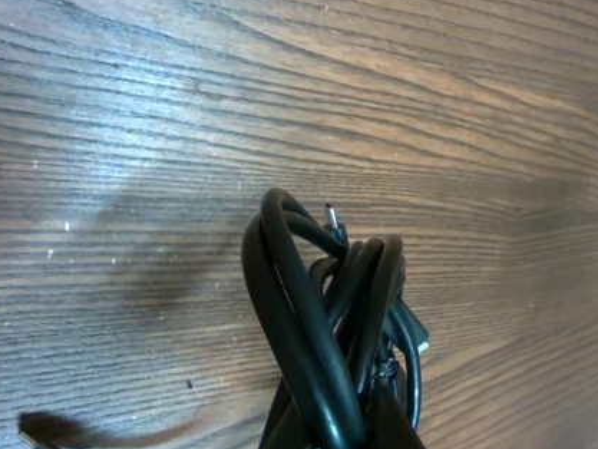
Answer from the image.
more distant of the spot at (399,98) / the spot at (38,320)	the spot at (399,98)
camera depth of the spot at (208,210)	19.6 cm
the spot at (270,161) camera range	20.6 cm
